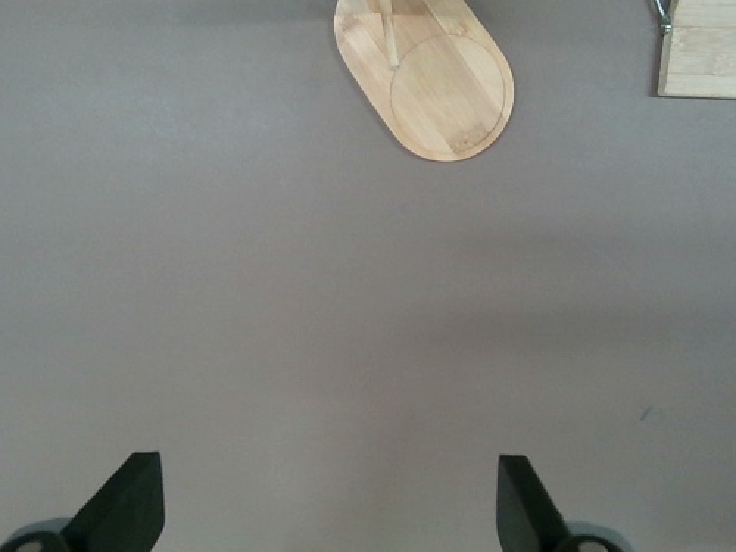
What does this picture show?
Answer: It shows a mostly bare grey surface with a rounded wooden piece and part of another pale wooden object at the top, and two dark gripper fingers at the bottom.
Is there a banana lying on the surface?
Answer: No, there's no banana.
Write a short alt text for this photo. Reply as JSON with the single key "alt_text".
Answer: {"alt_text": "Two dark gripper fingers above a plain grey surface, with light wooden objects at the top edge"}
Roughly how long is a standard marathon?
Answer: About 42.2 kilometres (26.2 miles)
In this picture, how far from the camera is the point at (68, 337)?
Answer: 656 millimetres.
Judging from the image, how far is the point at (84, 423) from the point at pixel (442, 84)?
Answer: 567 millimetres.
Need to know the nearer one: the point at pixel (442, 84) or the point at (217, 535).
Answer: The point at pixel (442, 84).
